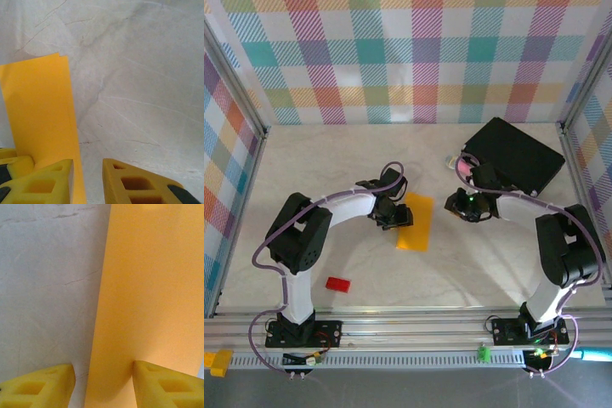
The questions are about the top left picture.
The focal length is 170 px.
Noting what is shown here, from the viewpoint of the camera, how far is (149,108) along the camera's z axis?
117 mm

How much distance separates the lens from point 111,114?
0.134 meters

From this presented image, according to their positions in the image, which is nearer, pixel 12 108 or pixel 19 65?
pixel 19 65

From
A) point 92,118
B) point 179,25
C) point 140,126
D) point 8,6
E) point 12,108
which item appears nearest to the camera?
point 179,25

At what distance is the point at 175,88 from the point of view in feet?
0.347

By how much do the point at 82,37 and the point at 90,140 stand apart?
3.36 inches

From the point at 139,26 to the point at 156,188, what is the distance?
0.090 meters

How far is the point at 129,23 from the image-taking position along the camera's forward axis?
0.367ft

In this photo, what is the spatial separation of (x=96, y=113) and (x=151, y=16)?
0.255 ft

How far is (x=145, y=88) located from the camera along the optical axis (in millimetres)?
116

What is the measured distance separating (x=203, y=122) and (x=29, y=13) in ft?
0.555

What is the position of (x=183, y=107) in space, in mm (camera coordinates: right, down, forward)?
(48, 4, 106)

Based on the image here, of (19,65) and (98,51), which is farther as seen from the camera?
(19,65)

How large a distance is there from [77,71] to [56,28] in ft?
0.139

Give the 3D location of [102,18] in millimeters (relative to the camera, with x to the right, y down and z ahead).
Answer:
(0, -58, 121)

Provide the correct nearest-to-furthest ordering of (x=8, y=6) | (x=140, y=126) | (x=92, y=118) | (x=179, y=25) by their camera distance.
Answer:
(x=179, y=25) < (x=140, y=126) < (x=92, y=118) < (x=8, y=6)

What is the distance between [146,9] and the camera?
0.343 feet

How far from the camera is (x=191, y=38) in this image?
96 millimetres

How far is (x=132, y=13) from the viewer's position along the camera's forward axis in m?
0.109

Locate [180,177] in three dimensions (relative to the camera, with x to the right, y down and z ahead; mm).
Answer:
(50, 49, 116)

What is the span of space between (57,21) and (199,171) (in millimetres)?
149

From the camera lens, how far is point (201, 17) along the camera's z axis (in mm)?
92

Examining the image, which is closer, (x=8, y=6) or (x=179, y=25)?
(x=179, y=25)
